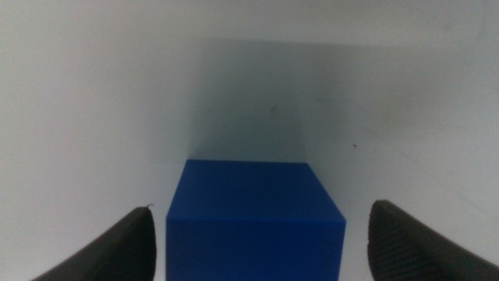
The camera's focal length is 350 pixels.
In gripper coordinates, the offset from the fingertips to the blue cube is 0.3 cm to the left, 1.0 cm up and 1.0 cm back.
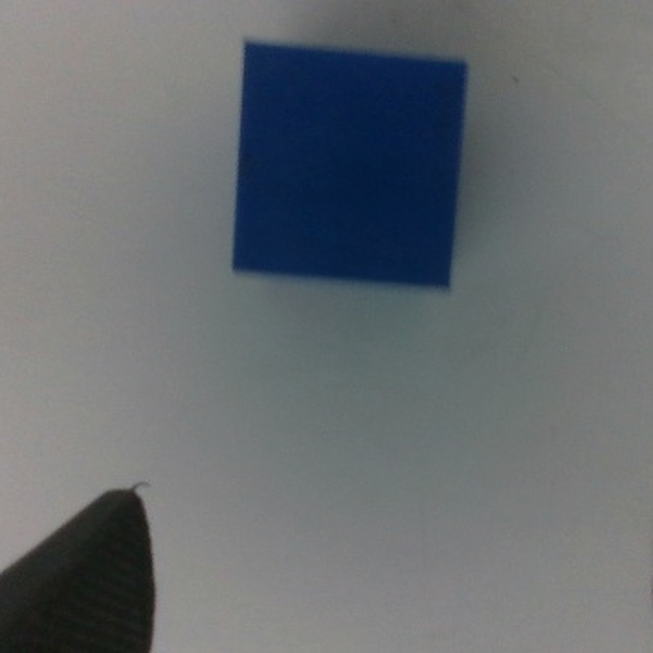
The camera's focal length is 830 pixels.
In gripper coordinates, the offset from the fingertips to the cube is 0.9 cm to the left, 4.2 cm up and 8.0 cm forward.
